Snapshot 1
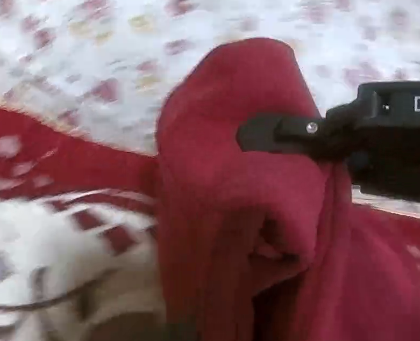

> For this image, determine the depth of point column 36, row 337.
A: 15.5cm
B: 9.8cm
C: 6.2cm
A
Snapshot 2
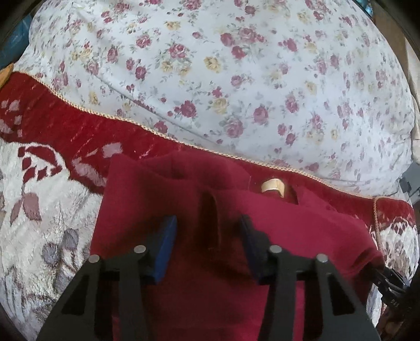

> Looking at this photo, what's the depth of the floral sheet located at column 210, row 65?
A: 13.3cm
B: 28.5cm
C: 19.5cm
C
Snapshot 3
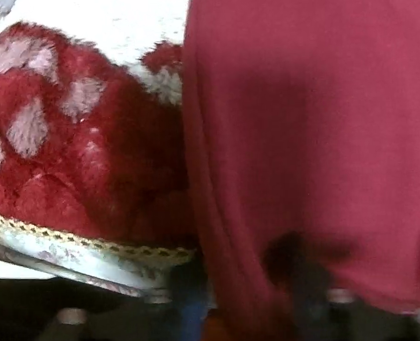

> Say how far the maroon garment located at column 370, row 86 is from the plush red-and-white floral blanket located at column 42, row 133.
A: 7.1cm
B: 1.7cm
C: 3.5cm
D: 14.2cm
D
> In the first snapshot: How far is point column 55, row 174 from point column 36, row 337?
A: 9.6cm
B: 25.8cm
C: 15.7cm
C
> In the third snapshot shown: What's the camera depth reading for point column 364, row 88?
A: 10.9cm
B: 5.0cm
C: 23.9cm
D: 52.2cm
A
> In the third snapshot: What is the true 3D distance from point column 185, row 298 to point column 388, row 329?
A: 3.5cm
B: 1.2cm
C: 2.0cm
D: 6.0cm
D
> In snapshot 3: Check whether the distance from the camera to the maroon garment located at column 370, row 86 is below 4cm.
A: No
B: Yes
A
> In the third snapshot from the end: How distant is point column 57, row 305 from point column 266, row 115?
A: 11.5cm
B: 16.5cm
B
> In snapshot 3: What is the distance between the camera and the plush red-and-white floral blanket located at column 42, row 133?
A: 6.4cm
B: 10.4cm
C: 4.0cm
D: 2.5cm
B
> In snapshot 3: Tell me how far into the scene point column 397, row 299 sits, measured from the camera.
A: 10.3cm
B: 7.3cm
A
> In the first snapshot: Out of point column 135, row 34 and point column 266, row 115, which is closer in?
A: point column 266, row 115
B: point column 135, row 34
A
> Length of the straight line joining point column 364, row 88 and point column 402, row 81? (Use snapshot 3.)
2.7cm
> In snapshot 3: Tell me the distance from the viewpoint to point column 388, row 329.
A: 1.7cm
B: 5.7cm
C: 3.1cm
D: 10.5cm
B
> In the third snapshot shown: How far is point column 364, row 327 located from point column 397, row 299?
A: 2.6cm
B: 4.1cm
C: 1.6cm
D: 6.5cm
D
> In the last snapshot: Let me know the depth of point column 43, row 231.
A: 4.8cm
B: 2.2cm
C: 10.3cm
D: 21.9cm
C
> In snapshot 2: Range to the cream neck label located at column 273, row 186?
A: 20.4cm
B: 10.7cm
A
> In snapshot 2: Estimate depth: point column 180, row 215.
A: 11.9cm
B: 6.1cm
A
